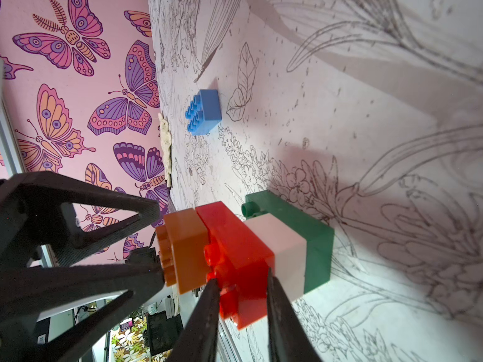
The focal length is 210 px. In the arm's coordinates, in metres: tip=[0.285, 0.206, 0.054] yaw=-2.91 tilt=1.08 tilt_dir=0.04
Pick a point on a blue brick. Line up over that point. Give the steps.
Blue brick: at (203, 113)
Going straight down, the gripper lands at: (244, 290)
Gap right in the picture ~ -0.152 m
Gap up in the picture ~ 0.066 m
Picture right, in the arm's axes = (cos(yaw), sin(yaw)) = (cos(-2.91), sin(-2.91)) = (-0.973, -0.230)
Picture up, in the arm's axes = (-sin(yaw), cos(yaw)) = (0.230, -0.973)
Move = gap right * picture right + gap up * picture up = -0.152 * (-0.973, -0.230) + 0.066 * (0.230, -0.973) = (0.163, -0.029) m
Goal = tip + move = (0.285, 0.206) + (0.163, -0.029) = (0.448, 0.177) m
Length of the move = sqrt(0.163**2 + (-0.029)**2) = 0.166 m
Lined up before the move (within 0.02 m)? 0.166 >= 0.02, so no
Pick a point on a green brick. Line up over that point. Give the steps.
Green brick: at (263, 202)
Going straight down, the gripper lands at: (244, 290)
Gap right in the picture ~ -0.042 m (as if seen from straight overhead; perspective puts the point's pixel right of the landing spot)
Gap up in the picture ~ 0.015 m
Picture right, in the arm's axes = (cos(yaw), sin(yaw)) = (cos(-2.91), sin(-2.91)) = (-0.973, -0.230)
Picture up, in the arm's axes = (-sin(yaw), cos(yaw)) = (0.230, -0.973)
Move = gap right * picture right + gap up * picture up = -0.042 * (-0.973, -0.230) + 0.015 * (0.230, -0.973) = (0.044, -0.005) m
Goal = tip + move = (0.285, 0.206) + (0.044, -0.005) = (0.329, 0.201) m
Length of the move = sqrt(0.044**2 + (-0.005)**2) = 0.044 m
Lined up before the move (within 0.02 m)? 0.044 >= 0.02, so no
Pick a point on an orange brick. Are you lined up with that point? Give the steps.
Orange brick: at (182, 235)
Going straight down, the gripper lands at: (244, 290)
Gap right in the picture ~ -0.032 m
Gap up in the picture ~ 0.014 m
Picture right, in the arm's axes = (cos(yaw), sin(yaw)) = (cos(-2.91), sin(-2.91)) = (-0.973, -0.230)
Picture up, in the arm's axes = (-sin(yaw), cos(yaw)) = (0.230, -0.973)
Move = gap right * picture right + gap up * picture up = -0.032 * (-0.973, -0.230) + 0.014 * (0.230, -0.973) = (0.034, -0.006) m
Goal = tip + move = (0.285, 0.206) + (0.034, -0.006) = (0.319, 0.200) m
Length of the move = sqrt(0.034**2 + (-0.006)**2) = 0.035 m
Lined up (within 0.02 m)? 0.035 >= 0.02, so no
